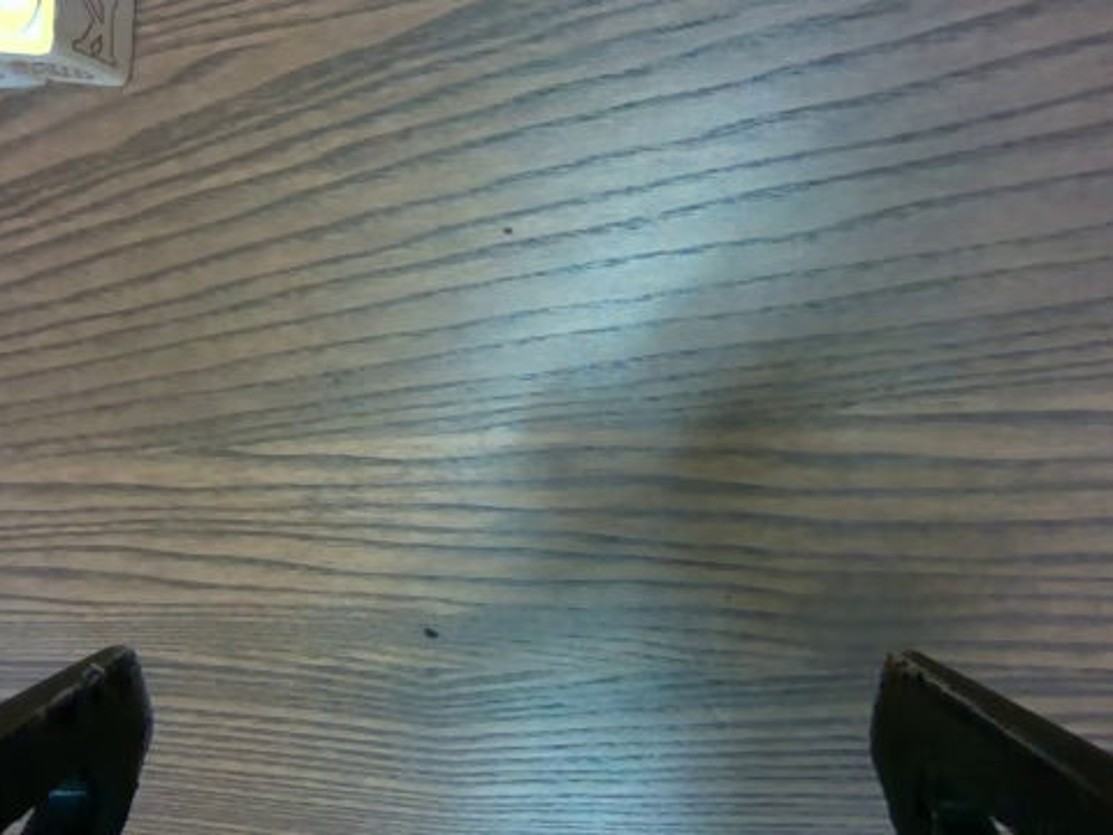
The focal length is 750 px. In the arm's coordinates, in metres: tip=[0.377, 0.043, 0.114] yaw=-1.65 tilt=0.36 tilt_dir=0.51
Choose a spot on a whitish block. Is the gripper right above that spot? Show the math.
Whitish block: pixel (66, 35)
Spot straight below the gripper: (596, 483)
Error right in the image ≈ -0.145 m
Error up in the image ≈ 0.124 m
Image right, in the arm's axes = (cos(yaw), sin(yaw)) = (cos(-1.65), sin(-1.65)) = (-0.079, -0.997)
Image up, in the arm's axes = (-sin(yaw), cos(yaw)) = (0.997, -0.079)
Move = error right × image right + error up × image up = -0.145 × (-0.079, -0.997) + 0.124 × (0.997, -0.079) = (0.135, 0.135) m
Goal = tip + move = (0.377, 0.043) + (0.135, 0.135) = (0.512, 0.178) m
Distance to move = √(0.135² + 0.135²) = 0.191 m
Lined up (within 0.02 m)? 0.191 ≥ 0.02, so no
